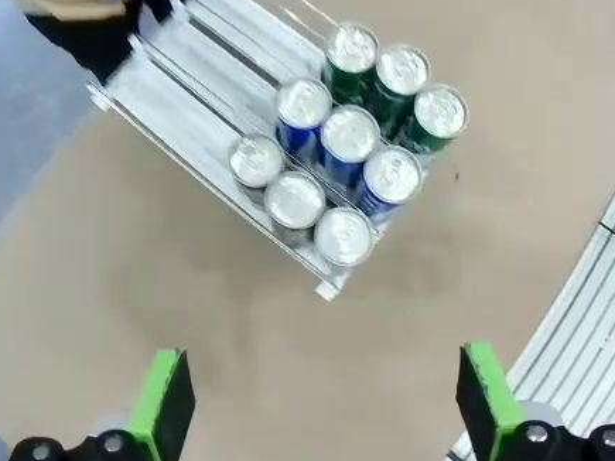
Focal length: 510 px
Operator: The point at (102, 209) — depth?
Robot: About 58.1 centimetres
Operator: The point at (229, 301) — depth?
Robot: About 57.0 centimetres
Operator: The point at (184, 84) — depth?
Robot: About 59.5 centimetres
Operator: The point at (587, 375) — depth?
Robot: About 68.6 centimetres
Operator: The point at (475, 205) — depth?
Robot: About 58.6 centimetres
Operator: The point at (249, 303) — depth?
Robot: About 57.0 centimetres
